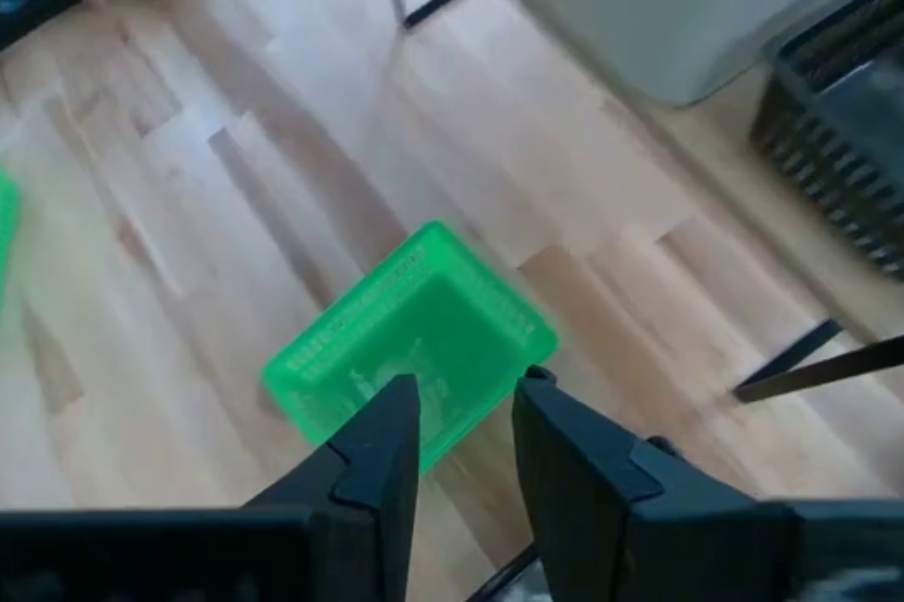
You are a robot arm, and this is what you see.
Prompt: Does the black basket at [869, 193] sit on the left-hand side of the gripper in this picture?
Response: nope

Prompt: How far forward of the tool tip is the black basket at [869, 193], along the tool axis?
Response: 10 centimeters

